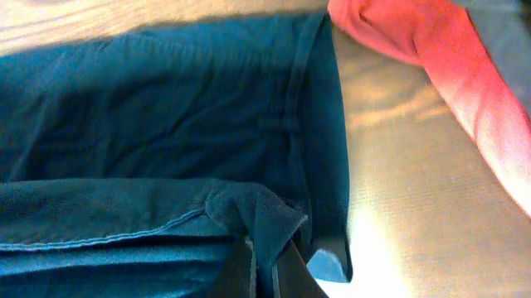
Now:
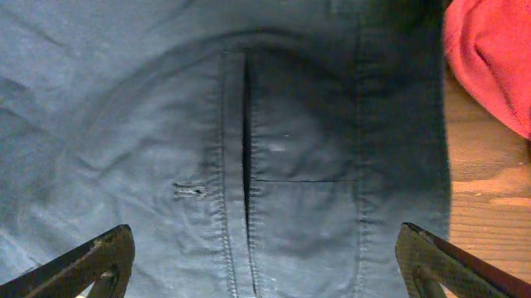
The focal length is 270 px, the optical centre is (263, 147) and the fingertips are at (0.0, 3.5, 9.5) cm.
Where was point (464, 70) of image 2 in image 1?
[358, 34]
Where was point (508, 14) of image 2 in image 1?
out of view
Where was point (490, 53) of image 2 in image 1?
[373, 18]
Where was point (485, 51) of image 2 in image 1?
[369, 18]
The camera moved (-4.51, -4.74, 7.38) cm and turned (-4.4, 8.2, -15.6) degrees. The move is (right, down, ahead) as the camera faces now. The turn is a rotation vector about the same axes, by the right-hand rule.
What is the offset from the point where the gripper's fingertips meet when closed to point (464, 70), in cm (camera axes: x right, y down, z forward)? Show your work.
Match in image 1: (358, 34)
Lens distortion: small
Without the rotation = (358, 34) rotated by (4.4, -8.2, 15.6) degrees = (348, 40)
Disparity in x = 348 - 464 = -116 px
Pixels from centre = 348 - 263 = 85 px
Depth = (focal length * move right - pixels from centre * move ahead) / disparity = (270 * (-4.51) - 85 * 7.38) / (-116) = (-1217.7 - 627.3) / (-116) = -1845 / (-116) = 15.9 cm
Right of the camera ~ 12.0 cm
Down from the camera ~ -4.6 cm
From the fingertips = (right, down, depth) - fingertips = (12.0, -4.6, 15.9) - (0.0, 3.5, 9.5) = (12.0, -8.1, 6.4) cm
Between the fingers? no
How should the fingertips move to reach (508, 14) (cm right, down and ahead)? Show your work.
Match in image 1: out of view, so can't triangulate
Estimated depth ~ 15.2 cm
Right of the camera ~ 13.9 cm
Down from the camera ~ -7.6 cm
From the fingertips = (right, down, depth) - fingertips = (13.9, -7.6, 15.2) - (0.0, 3.5, 9.5) = (13.9, -11.1, 5.7) cm
Between the fingers? no
